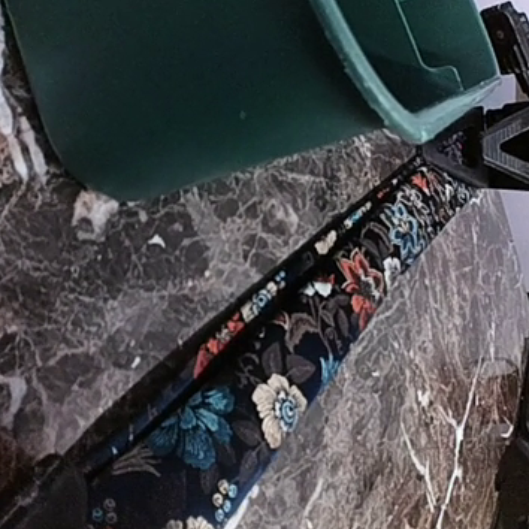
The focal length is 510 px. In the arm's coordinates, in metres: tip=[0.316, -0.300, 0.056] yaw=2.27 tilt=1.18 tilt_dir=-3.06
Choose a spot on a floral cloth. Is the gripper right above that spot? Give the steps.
Floral cloth: at (181, 466)
Going straight down, the gripper lands at: (170, 475)
Offset right in the picture ≈ 0.004 m
Offset up in the picture ≈ 0.002 m
Picture right, in the arm's axes = (cos(yaw), sin(yaw)) = (cos(2.27), sin(2.27)) = (-0.644, 0.765)
Picture up, in the arm's axes = (-sin(yaw), cos(yaw)) = (-0.765, -0.644)
Move = offset right × picture right + offset up × picture up = 0.004 × (-0.644, 0.765) + 0.002 × (-0.765, -0.644) = (-0.004, 0.002) m
Goal = tip + move = (0.316, -0.300) + (-0.004, 0.002) = (0.312, -0.298) m
Length of the move = √((-0.004)² + 0.002²) = 0.004 m
Lined up (within 0.02 m)? 0.004 < 0.02, so yes
